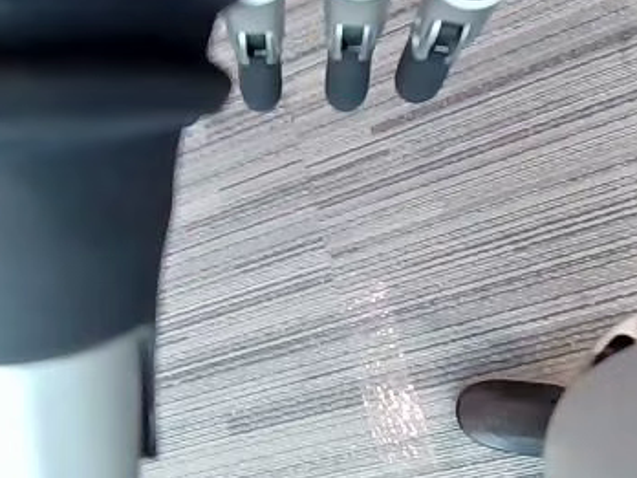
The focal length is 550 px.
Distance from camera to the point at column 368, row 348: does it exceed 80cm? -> No.
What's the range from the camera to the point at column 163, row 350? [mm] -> 659mm.
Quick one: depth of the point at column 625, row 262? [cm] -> It's about 56.0cm away.
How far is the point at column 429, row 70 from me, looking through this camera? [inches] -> It's about 6.8in away.
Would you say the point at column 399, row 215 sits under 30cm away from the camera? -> No.
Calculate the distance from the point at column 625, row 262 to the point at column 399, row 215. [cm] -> Roughly 21.5cm.
